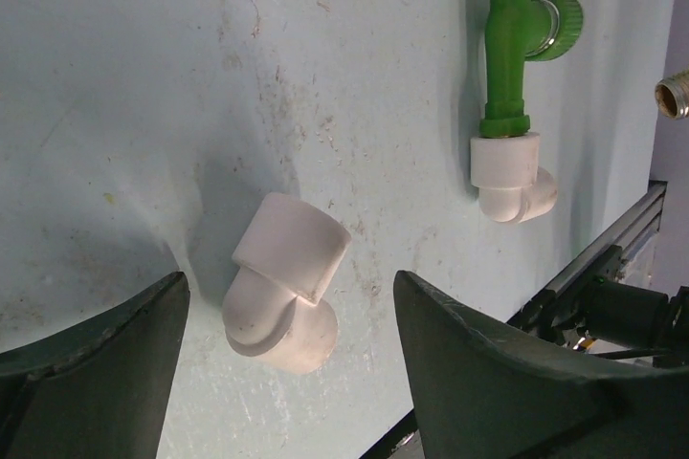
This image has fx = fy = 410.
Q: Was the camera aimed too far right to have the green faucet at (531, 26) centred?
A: no
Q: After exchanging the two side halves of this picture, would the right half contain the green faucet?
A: no
